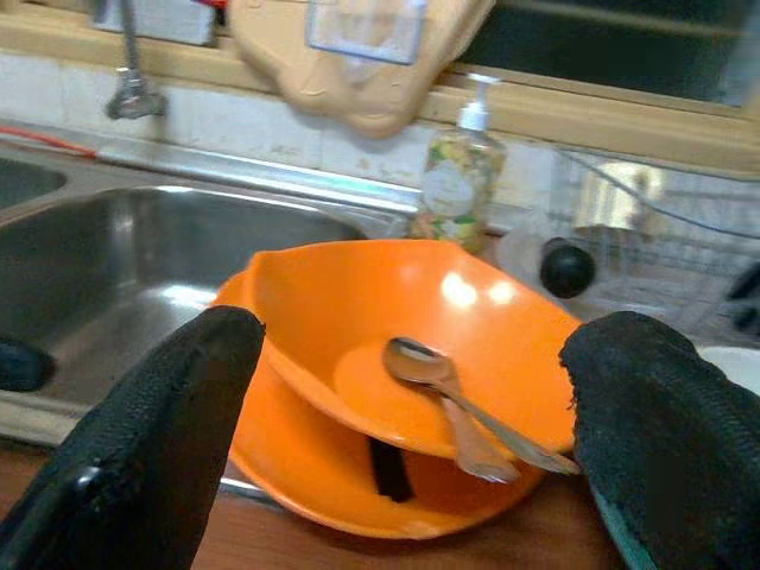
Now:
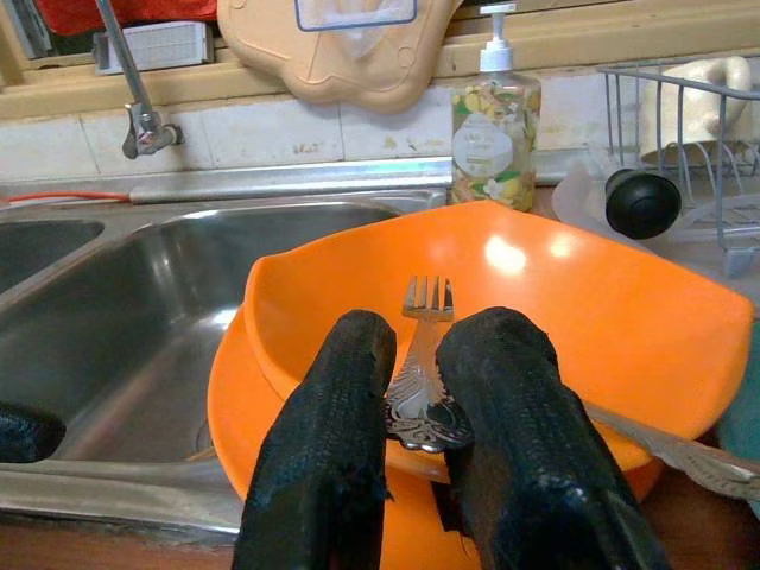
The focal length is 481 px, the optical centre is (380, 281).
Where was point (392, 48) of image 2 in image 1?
[385, 82]
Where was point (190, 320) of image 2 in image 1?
[139, 287]
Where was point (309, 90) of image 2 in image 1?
[300, 99]
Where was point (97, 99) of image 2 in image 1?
[84, 50]
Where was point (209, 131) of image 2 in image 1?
[194, 110]
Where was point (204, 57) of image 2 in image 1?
[206, 40]
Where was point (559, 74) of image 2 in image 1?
[521, 142]
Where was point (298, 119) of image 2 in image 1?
[284, 121]
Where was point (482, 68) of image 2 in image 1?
[461, 123]
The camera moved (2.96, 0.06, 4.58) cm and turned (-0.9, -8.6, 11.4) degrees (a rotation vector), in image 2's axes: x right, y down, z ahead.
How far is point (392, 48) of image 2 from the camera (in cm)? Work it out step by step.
In image 1: (385, 82)
Lens distortion: small
Without the rotation = (385, 82) rotated by (0.9, 8.6, -11.4) degrees = (417, 68)
Shift in x = 417 - 392 = 25 px
Pixels from centre = 417 - 380 = 37 px
Depth = (focal length * move right - pixels from centre * move ahead) / shift = (481 * 2.96 - 37 * 4.58) / 25 = (1423.76 - 169.46) / 25 = 1254.3 / 25 = 50.2 cm
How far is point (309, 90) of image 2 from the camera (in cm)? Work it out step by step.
In image 1: (300, 99)
Lens distortion: small
Without the rotation = (300, 99) rotated by (0.9, 8.6, -11.4) degrees = (338, 106)
Shift in x = 338 - 309 = 29 px
Pixels from centre = 338 - 380 = -42 px
Depth = (focal length * move right - pixels from centre * move ahead) / shift = (481 * 2.96 - (-42) * 4.58) / 29 = (1423.76 - (-192.36)) / 29 = 1616.12 / 29 = 55.7 cm
